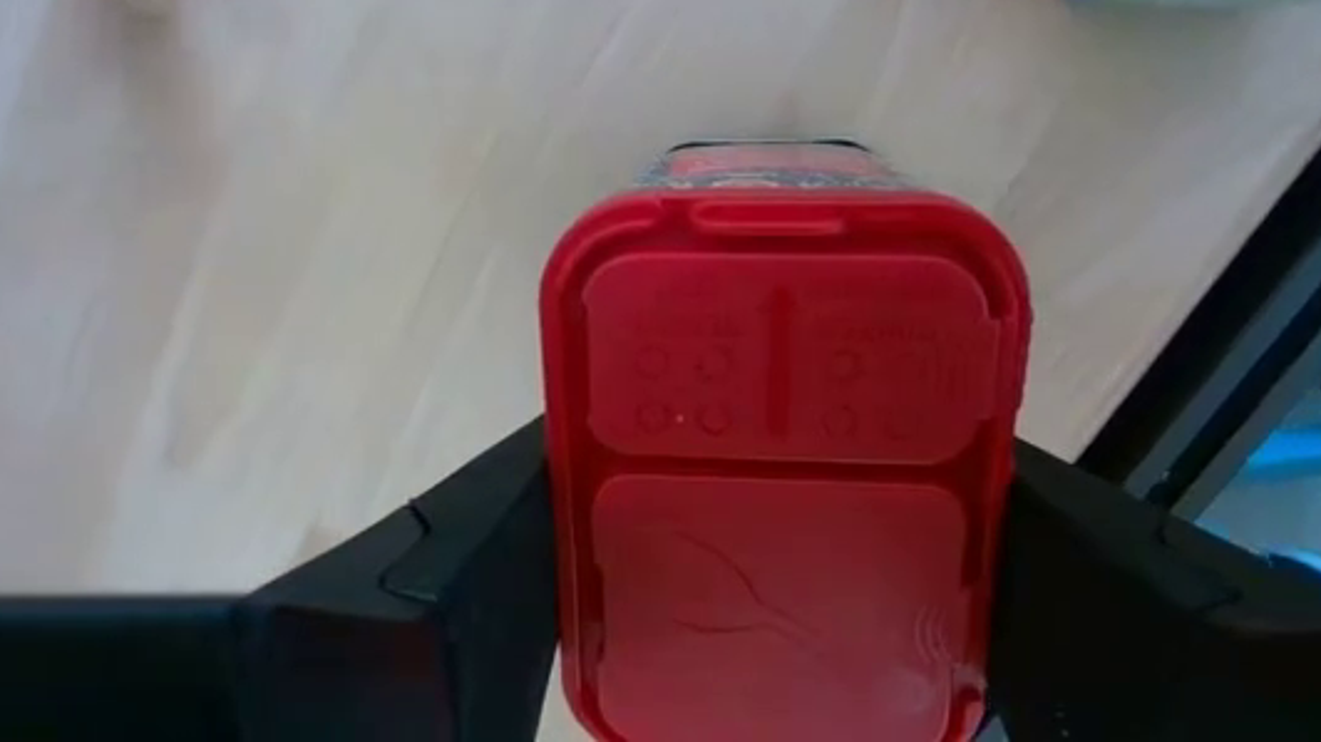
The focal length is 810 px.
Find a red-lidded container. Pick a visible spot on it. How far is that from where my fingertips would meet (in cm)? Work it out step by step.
Where the fingertips would meet: at (755, 443), depth ≈ 11.0 cm
Red-lidded container: at (785, 308), depth ≈ 7.5 cm
Forward = object depth - fingertip depth = 7.5 - 11.0 = -3.5 cm
Right of the fingertips ≈ 0.0 cm
Down from the fingertips ≈ -1.8 cm
Distance = √(forward² + right² + down²) = √((-3.5)² + 0.0² + (-1.8)²) = 3.9 cm
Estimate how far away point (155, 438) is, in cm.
18.5
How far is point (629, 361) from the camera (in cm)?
7.8
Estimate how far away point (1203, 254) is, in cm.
16.4
